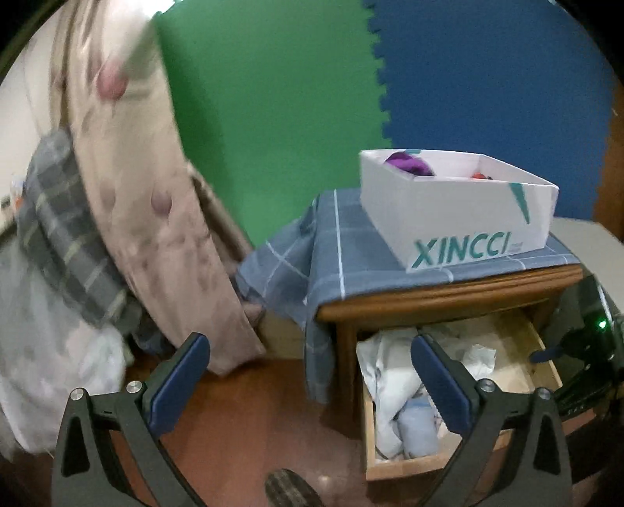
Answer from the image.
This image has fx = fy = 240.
Looking through the camera, point <304, 258> is about 55.1 centimeters away.
The camera sees point <172, 366> at a depth of 7.5 centimeters.
The additional distance from the camera to point <490, 137>, beyond point <420, 249>, is 20.1 centimeters.
Depth comparison of point <266, 201> and point <434, 429>: the farther is point <266, 201>.
Relative to the camera, point <323, 184> sits at a depth of 63.8 centimeters.
The actual distance between point <172, 366> and point <304, 258> is close to 48.0 centimeters.
